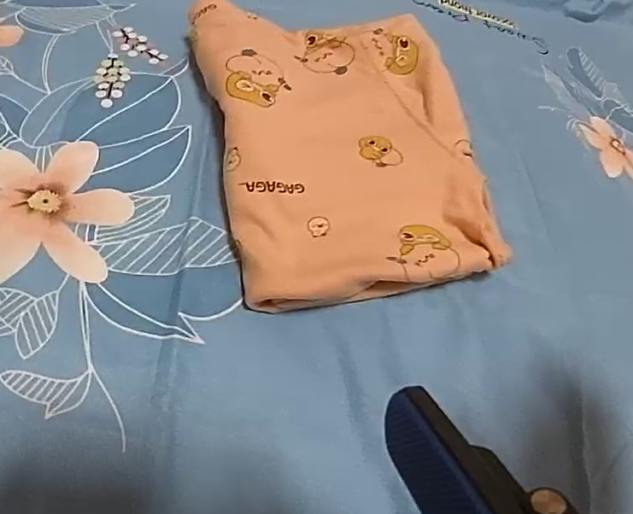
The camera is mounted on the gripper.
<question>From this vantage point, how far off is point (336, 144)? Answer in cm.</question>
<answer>roughly 31.5 cm</answer>
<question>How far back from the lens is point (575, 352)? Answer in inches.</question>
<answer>roughly 12.5 in</answer>
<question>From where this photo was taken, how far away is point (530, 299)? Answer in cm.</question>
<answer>roughly 32.9 cm</answer>
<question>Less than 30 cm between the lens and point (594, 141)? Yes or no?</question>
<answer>no</answer>
